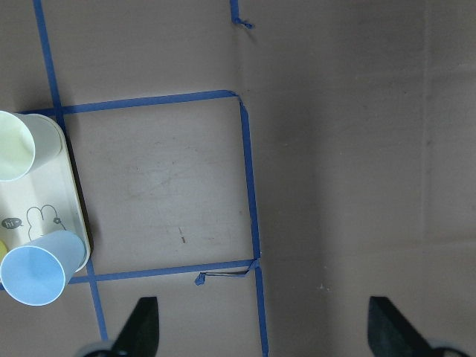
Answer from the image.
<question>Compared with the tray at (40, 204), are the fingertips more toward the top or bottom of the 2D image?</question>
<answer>bottom</answer>
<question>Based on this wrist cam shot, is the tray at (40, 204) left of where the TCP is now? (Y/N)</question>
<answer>Y</answer>
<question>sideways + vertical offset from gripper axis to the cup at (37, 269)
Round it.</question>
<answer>28 cm to the left and 9 cm down</answer>
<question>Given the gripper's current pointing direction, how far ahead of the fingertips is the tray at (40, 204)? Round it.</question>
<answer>31 cm</answer>
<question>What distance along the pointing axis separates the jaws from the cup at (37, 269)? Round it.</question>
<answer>28 cm</answer>
